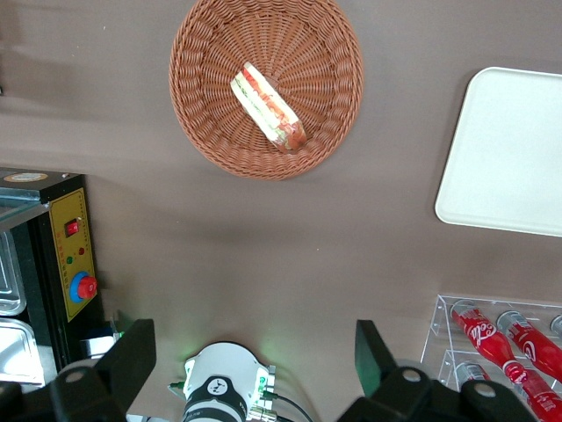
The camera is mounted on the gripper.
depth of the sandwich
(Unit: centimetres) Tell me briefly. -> 47.6 cm from the camera.
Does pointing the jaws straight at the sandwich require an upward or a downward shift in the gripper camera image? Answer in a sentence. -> I'd say up.
